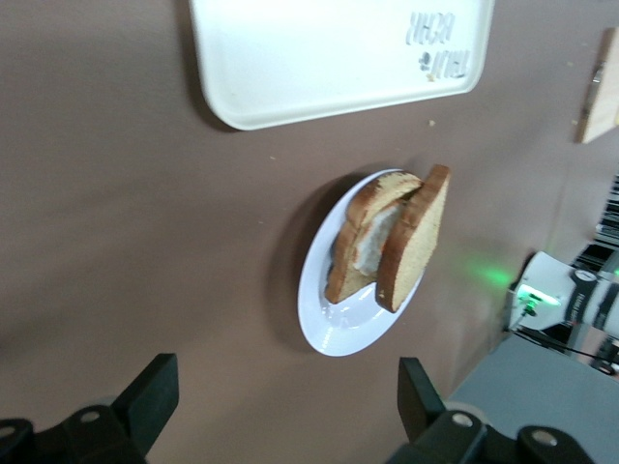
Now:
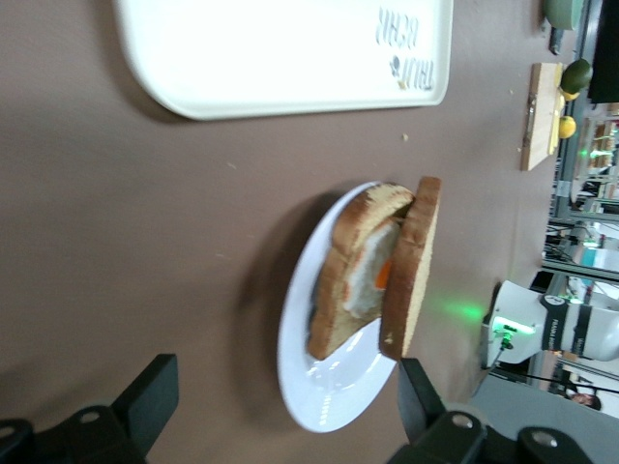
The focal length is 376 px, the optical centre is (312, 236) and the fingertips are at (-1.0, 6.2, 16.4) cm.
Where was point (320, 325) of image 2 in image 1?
[335, 277]
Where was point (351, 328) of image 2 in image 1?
[362, 282]
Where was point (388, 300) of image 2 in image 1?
[382, 266]
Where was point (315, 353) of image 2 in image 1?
[330, 298]
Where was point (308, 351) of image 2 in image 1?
[325, 296]
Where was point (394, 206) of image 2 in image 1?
[401, 191]
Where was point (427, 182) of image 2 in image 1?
[437, 170]
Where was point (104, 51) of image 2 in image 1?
[188, 89]
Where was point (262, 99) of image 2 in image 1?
[299, 108]
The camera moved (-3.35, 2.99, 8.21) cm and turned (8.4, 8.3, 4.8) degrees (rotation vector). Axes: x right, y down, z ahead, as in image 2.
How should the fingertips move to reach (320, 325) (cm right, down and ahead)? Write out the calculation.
Match in image 1: (335, 277)
Lens distortion: small
Without the rotation = (335, 277) rotated by (-8.4, -8.3, -4.8) degrees = (286, 334)
Parallax in x = 286 - 320 = -34 px
Pixels from centre = 286 - 312 = -26 px
Depth = (focal length * move right - pixels from centre * move ahead) / parallax = (376 * (-3.35) - (-26) * 8.21) / (-34) = (-1259.6 - (-213.46)) / (-34) = -1046.14 / (-34) = 30.8 cm
Right of the camera = (x - centre x) * depth / focal length = (320 - 312) * 30.8 / 376 = 0.7 cm
Down from the camera = (y - centre y) * depth / focal length = (325 - 236) * 30.8 / 376 = 7.3 cm
From the fingertips = (right, down, depth) - fingertips = (0.7, 7.3, 30.8) - (-1.0, 6.2, 16.4) = (1.7, 1.1, 14.4) cm
Between the fingers? no
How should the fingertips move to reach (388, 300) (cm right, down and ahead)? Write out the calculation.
Match in image 1: (382, 266)
Lens distortion: small
Without the rotation = (382, 266) rotated by (-8.4, -8.3, -4.8) degrees = (332, 318)
Parallax in x = 332 - 388 = -56 px
Pixels from centre = 332 - 312 = 20 px
Depth = (focal length * move right - pixels from centre * move ahead) / parallax = (376 * (-3.35) - 20 * 8.21) / (-56) = (-1259.6 - 164.2) / (-56) = -1423.8 / (-56) = 25.4 cm
Right of the camera = (x - centre x) * depth / focal length = (388 - 312) * 25.4 / 376 = 5.1 cm
Down from the camera = (y - centre y) * depth / focal length = (300 - 236) * 25.4 / 376 = 4.3 cm
From the fingertips = (right, down, depth) - fingertips = (5.1, 4.3, 25.4) - (-1.0, 6.2, 16.4) = (6.1, -1.9, 9.0) cm
Between the fingers? no
